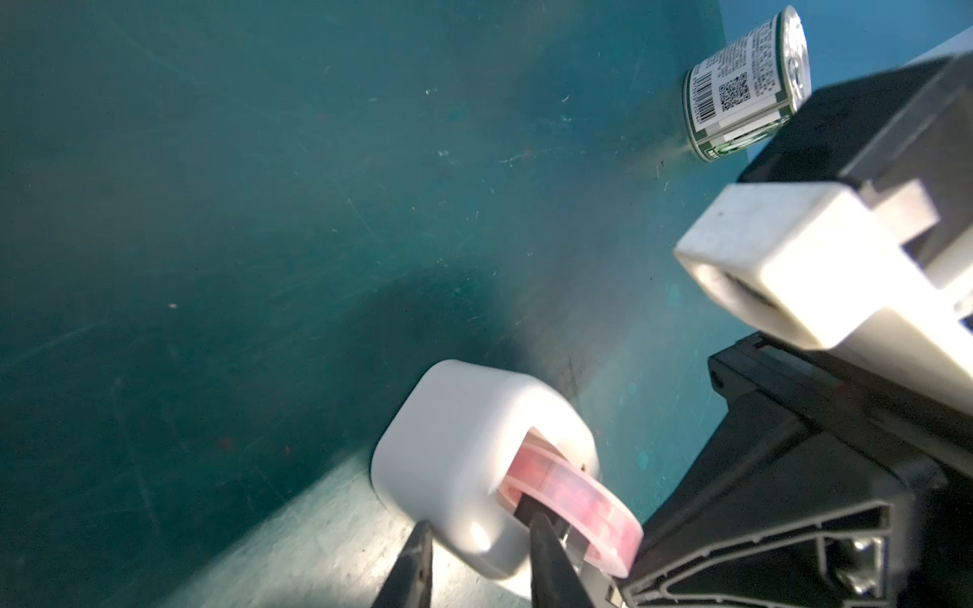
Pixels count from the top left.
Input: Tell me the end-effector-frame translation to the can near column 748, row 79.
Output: right: 18.1 centimetres, then up: 11.6 centimetres, then forward: 21.2 centimetres
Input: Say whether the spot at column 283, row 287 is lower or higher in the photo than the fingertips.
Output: higher
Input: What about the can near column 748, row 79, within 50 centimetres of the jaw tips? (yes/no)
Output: yes
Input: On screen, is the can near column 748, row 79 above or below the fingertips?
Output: above
